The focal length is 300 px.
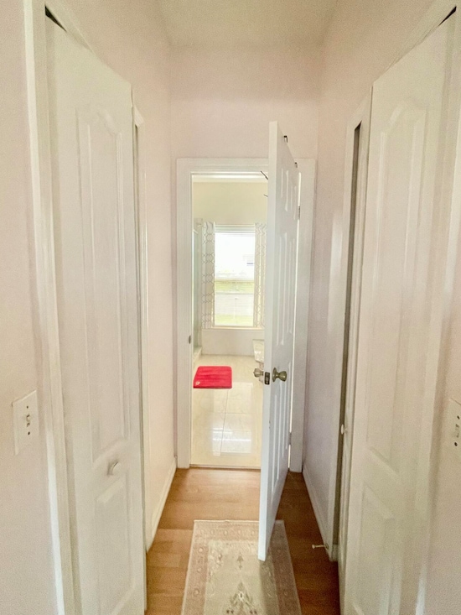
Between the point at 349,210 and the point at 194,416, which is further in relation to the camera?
the point at 194,416

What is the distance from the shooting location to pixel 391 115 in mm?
888

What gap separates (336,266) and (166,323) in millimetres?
1068

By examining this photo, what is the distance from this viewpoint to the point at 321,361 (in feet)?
5.75

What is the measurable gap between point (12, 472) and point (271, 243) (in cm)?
108

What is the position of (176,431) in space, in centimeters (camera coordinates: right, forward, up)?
(-38, 217, -88)

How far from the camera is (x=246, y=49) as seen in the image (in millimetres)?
1789

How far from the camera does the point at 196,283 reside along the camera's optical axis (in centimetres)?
476

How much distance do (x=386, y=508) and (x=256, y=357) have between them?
11.0ft

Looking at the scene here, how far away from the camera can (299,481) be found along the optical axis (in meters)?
2.10

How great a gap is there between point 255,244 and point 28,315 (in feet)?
13.9

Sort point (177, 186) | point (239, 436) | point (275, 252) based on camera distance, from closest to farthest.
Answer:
point (275, 252), point (177, 186), point (239, 436)

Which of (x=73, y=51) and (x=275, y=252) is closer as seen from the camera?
(x=73, y=51)

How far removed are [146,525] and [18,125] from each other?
5.53ft

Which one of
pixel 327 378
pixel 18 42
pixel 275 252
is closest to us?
pixel 18 42

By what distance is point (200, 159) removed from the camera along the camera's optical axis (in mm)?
1904

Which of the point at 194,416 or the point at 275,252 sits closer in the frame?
the point at 275,252

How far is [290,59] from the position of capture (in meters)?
1.79

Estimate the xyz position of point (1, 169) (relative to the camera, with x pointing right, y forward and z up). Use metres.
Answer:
(-0.47, 0.62, 0.28)

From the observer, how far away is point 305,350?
80.4 inches

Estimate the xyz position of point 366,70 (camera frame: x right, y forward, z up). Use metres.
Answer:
(0.55, 1.18, 0.96)

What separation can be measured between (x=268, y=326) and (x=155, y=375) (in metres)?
0.76

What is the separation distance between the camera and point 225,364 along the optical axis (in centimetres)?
453
